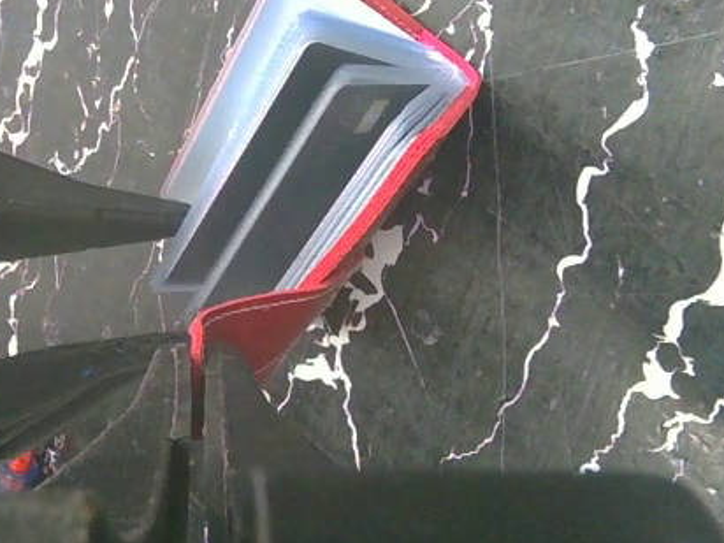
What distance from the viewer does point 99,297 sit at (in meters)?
0.346

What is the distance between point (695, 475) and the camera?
0.207 meters

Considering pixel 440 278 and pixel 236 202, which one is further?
pixel 440 278

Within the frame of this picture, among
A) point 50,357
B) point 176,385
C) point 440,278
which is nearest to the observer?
point 176,385

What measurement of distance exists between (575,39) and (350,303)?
0.106m

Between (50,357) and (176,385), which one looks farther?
(50,357)

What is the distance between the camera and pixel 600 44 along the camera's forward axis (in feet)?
0.690

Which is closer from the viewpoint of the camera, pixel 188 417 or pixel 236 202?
pixel 188 417

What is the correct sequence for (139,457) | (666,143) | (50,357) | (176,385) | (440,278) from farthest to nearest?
(440,278) > (666,143) > (50,357) > (176,385) > (139,457)

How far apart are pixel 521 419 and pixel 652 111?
9.0cm

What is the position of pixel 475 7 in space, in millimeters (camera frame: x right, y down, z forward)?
(32, -76, 228)

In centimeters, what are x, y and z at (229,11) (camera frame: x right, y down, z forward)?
(-5.0, -9.8, 28.3)

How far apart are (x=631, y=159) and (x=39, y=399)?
159 mm

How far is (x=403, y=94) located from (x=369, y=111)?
0.034ft

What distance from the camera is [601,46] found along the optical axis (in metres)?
0.210

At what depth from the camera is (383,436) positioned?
259mm

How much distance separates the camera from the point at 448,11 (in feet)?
0.764

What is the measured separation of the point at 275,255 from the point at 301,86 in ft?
0.157

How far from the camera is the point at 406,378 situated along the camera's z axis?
0.829ft

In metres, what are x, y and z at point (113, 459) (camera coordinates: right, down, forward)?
(-0.028, 0.021, 0.083)

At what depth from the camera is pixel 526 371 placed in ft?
0.753

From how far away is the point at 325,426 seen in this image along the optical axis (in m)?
0.273

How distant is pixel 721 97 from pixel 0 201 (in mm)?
175
